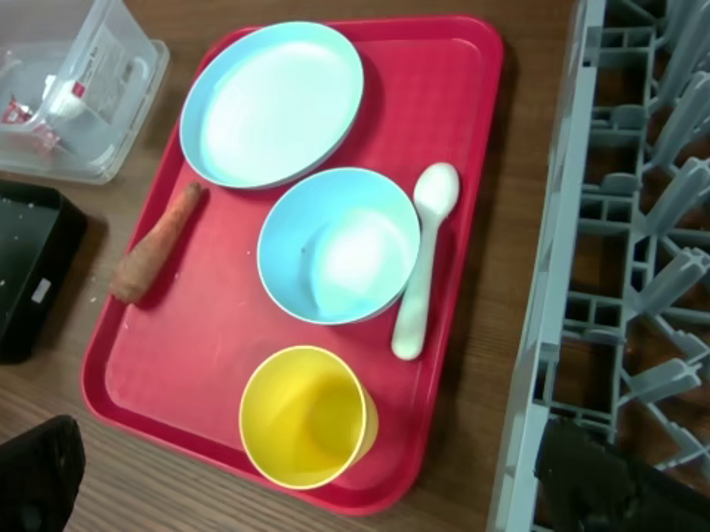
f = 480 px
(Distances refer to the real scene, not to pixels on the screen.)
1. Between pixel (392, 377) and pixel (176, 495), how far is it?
That's roughly 190mm.
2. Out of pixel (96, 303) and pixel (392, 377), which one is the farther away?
My answer is pixel (96, 303).
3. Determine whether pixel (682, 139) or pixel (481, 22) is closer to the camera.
Pixel (682, 139), I think.
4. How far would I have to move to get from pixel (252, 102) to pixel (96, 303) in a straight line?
About 248mm.
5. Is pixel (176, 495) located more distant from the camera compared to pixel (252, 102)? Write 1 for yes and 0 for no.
0
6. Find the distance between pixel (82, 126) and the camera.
Estimated at 442mm.
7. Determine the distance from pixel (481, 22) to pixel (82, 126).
About 379mm apart.
